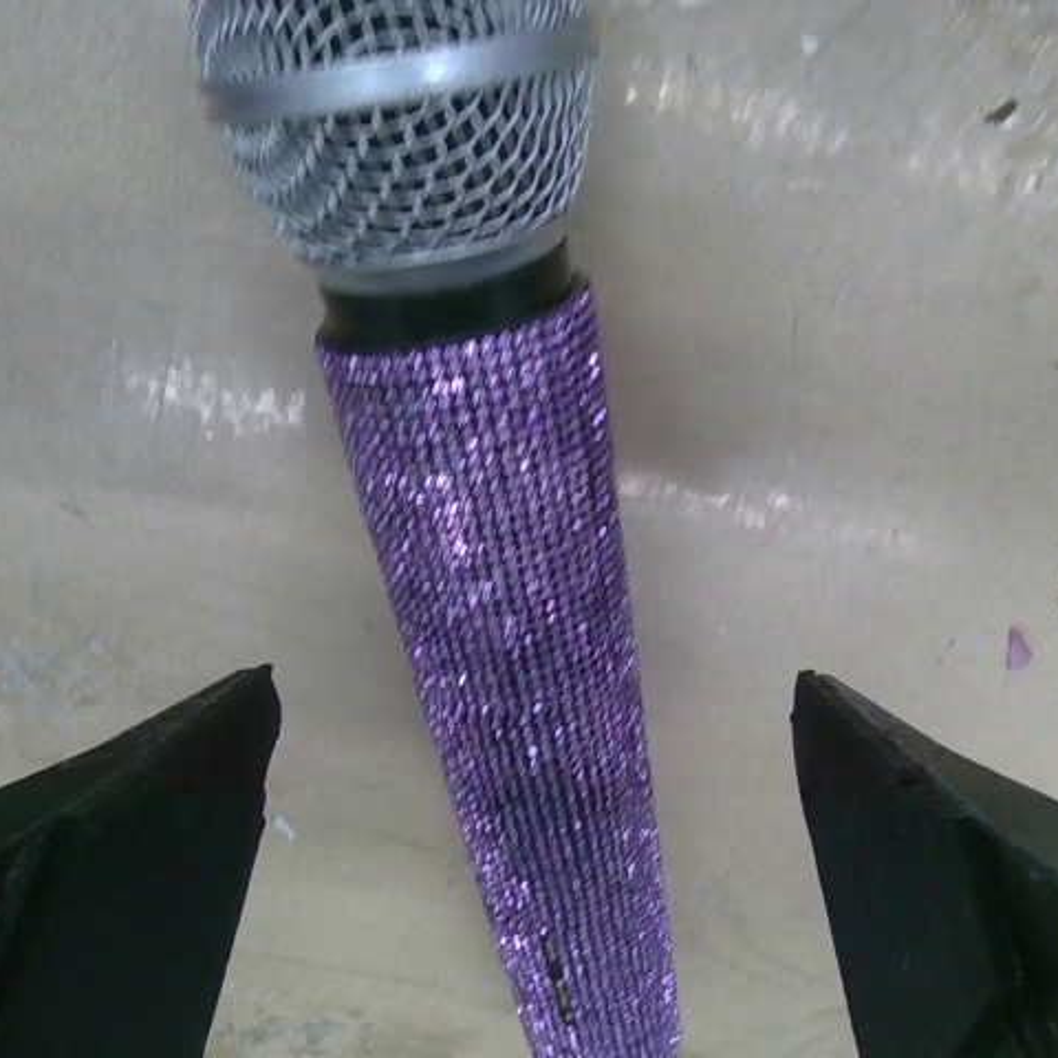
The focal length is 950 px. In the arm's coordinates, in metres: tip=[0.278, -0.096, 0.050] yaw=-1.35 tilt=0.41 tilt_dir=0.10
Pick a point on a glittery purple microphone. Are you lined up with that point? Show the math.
Glittery purple microphone: at (508, 596)
Where the gripper would land: (534, 687)
Error right in the image ≈ -0.003 m
Error up in the image ≈ 0.017 m
Image right, in the arm's axes = (cos(yaw), sin(yaw)) = (cos(-1.35), sin(-1.35)) = (0.219, -0.976)
Image up, in the arm's axes = (-sin(yaw), cos(yaw)) = (0.976, 0.219)
Move = error right × image right + error up × image up = -0.003 × (0.219, -0.976) + 0.017 × (0.976, 0.219) = (0.016, 0.007) m
New position = tip + move = (0.278, -0.096) + (0.016, 0.007) = (0.294, -0.089) m
Length of the move = √(0.016² + 0.007²) = 0.017 m
Lined up (within 0.02 m)? 0.017 < 0.02, so yes
